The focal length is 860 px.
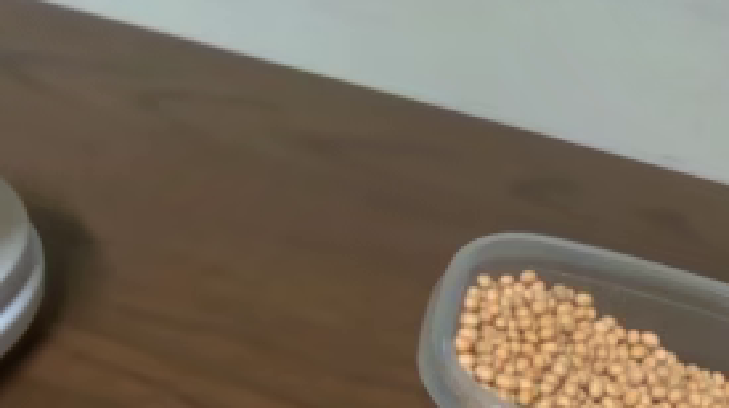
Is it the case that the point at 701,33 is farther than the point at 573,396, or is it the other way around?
the point at 701,33

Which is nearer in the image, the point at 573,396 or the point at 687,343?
the point at 573,396

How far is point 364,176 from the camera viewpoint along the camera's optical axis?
20.27 inches

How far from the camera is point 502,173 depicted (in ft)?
1.77

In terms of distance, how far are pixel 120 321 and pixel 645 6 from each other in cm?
38.2

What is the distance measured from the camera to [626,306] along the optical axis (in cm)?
33.2

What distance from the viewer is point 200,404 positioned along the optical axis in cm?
33.7

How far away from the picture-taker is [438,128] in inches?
23.12

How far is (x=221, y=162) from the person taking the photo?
0.50 meters

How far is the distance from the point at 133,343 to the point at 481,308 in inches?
5.82

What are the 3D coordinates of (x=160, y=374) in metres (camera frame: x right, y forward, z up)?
(-0.078, 0.349, -0.067)

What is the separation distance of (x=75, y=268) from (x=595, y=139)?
36.1 centimetres

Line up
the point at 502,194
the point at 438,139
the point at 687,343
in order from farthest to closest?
the point at 438,139
the point at 502,194
the point at 687,343

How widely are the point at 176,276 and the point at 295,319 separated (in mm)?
60

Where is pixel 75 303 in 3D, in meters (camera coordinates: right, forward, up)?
(-0.119, 0.381, -0.042)

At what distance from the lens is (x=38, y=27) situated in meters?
0.63

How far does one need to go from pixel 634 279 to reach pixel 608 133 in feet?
0.94

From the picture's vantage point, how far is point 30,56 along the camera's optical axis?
59.2 centimetres

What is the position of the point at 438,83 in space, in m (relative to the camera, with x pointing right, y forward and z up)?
(0.054, 0.612, 0.085)

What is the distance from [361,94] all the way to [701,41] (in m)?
0.23

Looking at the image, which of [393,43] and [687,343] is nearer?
[687,343]

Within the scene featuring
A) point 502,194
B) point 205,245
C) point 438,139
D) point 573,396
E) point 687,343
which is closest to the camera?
point 573,396

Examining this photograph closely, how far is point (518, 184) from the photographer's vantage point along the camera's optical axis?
53.2 centimetres
